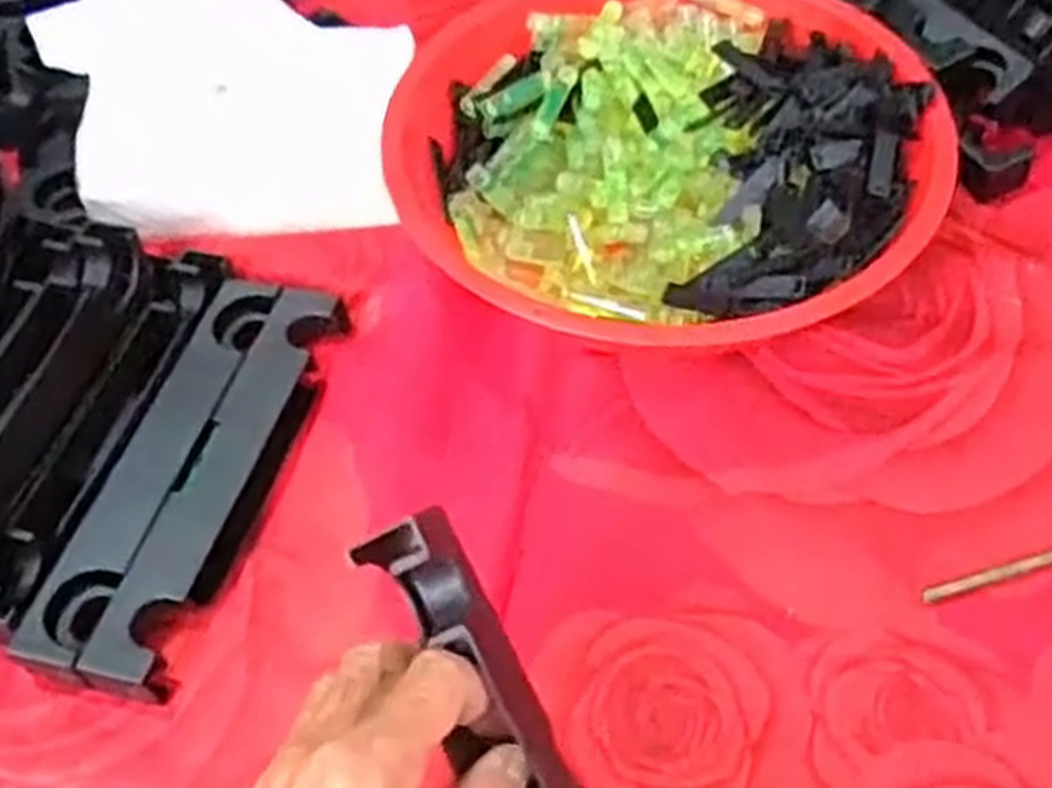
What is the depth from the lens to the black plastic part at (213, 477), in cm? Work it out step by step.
Edges: (328, 294), (111, 689)
Actual size across the line of sight ≈ 19.0 cm
Size in the image = √((328 - 111)² + (689 - 294)²) = 451 px
Focal length ≈ 1140 px
Depth = focal length × actual size / size in the image = 1140 × 19.0 / 451 = 48.0 cm
